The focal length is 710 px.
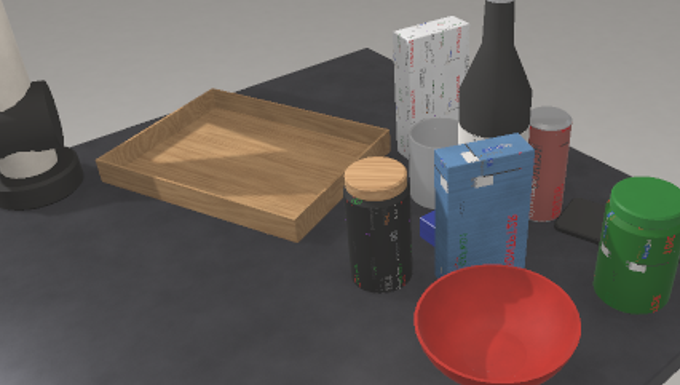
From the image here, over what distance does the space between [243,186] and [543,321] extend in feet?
1.452

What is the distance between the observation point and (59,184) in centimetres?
94.3

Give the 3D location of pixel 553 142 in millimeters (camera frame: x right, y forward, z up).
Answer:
(237, 764, 55)

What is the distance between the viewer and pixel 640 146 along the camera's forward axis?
2.447 metres

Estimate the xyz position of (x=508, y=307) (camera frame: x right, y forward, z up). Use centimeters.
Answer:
(17.0, 69.8, -11.6)

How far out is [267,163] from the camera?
986 millimetres

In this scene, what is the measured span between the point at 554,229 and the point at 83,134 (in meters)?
2.342

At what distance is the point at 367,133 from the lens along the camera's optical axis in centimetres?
99.8

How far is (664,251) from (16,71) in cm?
75.1

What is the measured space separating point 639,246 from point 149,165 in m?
0.657

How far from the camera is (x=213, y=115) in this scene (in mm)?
1114

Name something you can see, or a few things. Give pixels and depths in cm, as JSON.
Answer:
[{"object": "box", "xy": [428, 72], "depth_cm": 90.5}, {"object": "can", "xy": [548, 162], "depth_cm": 77.8}, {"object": "jar", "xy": [640, 245], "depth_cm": 63.7}]

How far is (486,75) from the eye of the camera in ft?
2.258

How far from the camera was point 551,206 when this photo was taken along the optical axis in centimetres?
81.4

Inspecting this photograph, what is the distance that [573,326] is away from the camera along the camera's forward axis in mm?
630
